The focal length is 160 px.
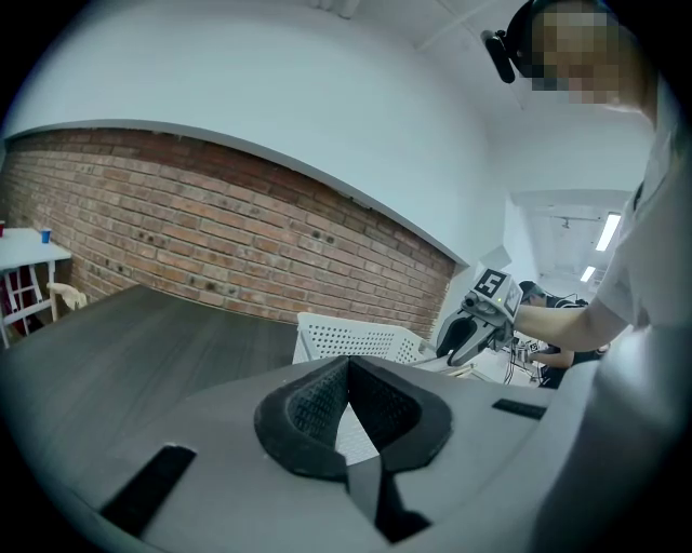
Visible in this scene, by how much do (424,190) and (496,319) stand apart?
2.661ft

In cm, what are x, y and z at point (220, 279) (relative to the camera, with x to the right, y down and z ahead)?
(-54.3, 1.6, 58.9)

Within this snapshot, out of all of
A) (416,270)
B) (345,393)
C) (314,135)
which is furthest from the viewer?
(416,270)

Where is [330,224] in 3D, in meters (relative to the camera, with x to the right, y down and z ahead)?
(-0.084, -0.244, 0.752)

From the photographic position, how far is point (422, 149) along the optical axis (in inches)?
29.46

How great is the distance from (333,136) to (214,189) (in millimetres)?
541

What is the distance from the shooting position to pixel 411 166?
0.737 m

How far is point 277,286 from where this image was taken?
0.700m

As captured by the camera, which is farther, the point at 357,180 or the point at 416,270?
the point at 416,270

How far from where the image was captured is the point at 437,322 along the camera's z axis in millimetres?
1237

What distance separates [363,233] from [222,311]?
76.4 cm

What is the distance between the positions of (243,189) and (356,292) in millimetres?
727

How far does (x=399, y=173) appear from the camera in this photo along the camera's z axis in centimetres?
71.5

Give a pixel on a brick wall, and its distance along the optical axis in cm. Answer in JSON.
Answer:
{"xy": [217, 228], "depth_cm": 55.5}

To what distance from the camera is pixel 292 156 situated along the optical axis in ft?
1.690

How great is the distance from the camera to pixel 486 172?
1.058 meters

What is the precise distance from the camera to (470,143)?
934mm

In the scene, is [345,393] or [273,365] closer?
[345,393]
